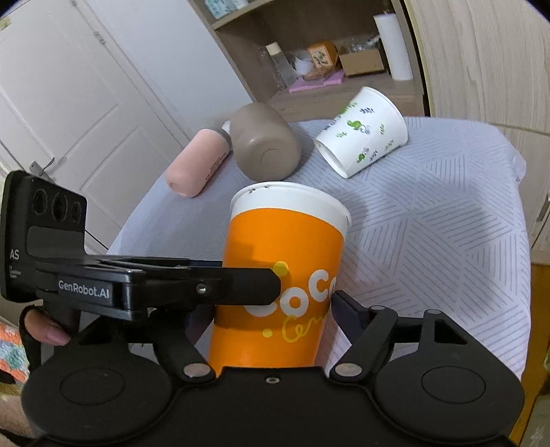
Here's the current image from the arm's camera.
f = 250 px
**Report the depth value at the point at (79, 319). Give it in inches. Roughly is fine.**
Around 5 inches

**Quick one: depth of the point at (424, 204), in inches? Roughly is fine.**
Around 8 inches

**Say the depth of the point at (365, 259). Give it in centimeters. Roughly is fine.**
Around 19 centimeters

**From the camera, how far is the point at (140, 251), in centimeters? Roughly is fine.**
Around 36 centimeters

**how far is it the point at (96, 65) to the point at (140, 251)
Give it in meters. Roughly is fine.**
Around 1.32 meters

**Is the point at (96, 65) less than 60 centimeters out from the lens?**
No

